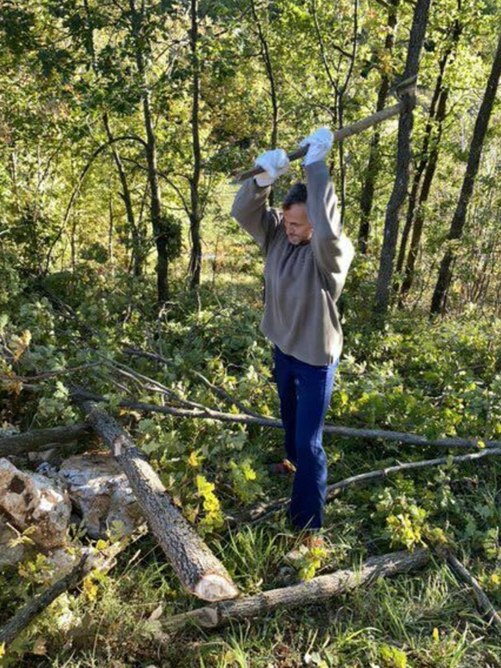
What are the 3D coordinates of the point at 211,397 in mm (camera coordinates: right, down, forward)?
(-295, 479, 3832)

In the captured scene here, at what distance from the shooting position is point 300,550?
2.77 metres

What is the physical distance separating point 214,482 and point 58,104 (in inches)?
167

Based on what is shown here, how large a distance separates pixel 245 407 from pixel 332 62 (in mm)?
5505

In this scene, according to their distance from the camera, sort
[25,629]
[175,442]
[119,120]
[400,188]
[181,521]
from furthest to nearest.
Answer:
1. [119,120]
2. [400,188]
3. [175,442]
4. [181,521]
5. [25,629]

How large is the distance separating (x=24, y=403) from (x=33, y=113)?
419 cm

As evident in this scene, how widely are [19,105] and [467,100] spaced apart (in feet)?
26.2

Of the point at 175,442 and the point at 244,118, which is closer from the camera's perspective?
the point at 175,442

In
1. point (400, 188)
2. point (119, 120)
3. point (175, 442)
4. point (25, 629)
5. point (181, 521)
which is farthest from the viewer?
point (119, 120)

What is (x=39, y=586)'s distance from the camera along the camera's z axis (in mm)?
2432

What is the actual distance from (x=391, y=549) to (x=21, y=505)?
206 cm

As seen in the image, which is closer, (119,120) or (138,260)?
(138,260)

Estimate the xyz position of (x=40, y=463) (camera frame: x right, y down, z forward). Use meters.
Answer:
(-1.31, 0.81, 3.20)

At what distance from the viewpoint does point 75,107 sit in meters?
4.93

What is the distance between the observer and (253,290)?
11579mm

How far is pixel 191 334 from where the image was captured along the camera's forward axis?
5158 millimetres

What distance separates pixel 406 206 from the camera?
1086 centimetres

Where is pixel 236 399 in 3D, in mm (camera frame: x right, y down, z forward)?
(-105, 513, 3956)

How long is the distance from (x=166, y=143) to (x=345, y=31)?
120 inches

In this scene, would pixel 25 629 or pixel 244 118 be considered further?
pixel 244 118

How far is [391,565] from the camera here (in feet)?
9.05

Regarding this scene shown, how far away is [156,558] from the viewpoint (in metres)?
2.75

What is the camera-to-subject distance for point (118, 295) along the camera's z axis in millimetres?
5861
